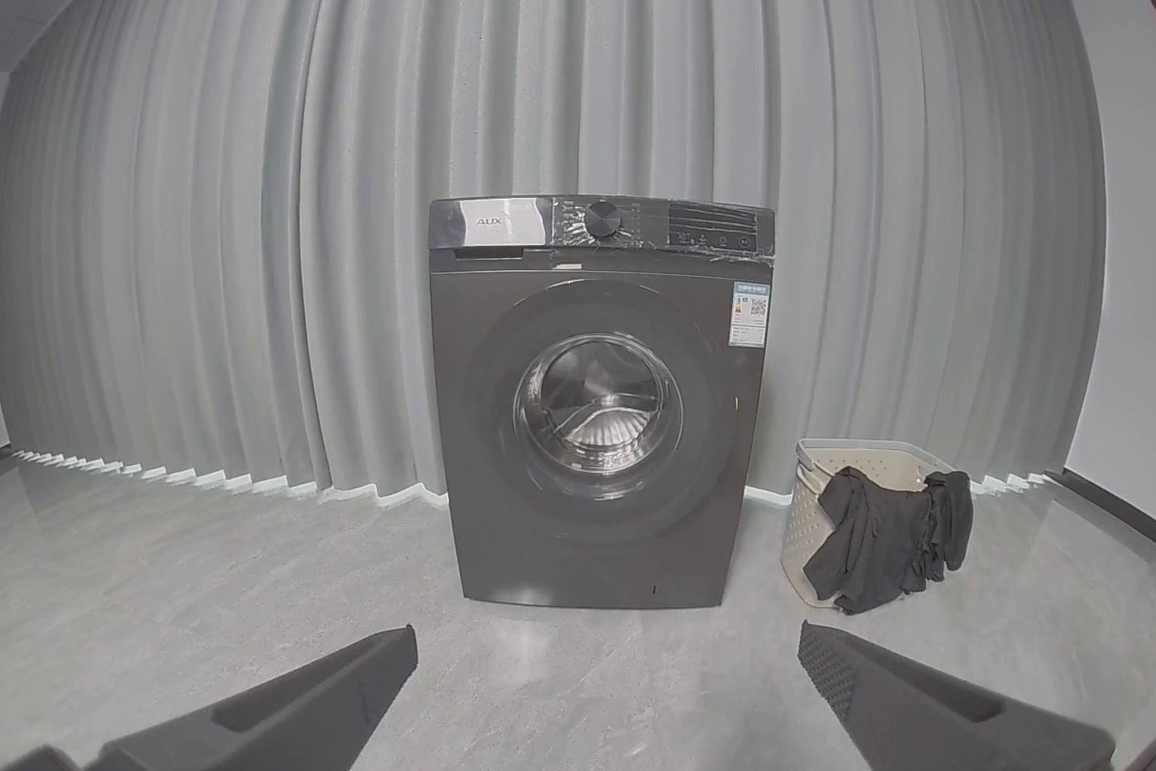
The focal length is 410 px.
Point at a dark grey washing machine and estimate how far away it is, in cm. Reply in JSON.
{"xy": [596, 329], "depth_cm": 68.9}
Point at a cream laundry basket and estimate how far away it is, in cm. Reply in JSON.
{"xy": [900, 467], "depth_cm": 98.2}
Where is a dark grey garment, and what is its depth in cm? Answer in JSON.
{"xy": [890, 542], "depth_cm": 74.5}
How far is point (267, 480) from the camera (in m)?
1.323
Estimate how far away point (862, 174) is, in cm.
105.4
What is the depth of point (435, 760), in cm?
52.7
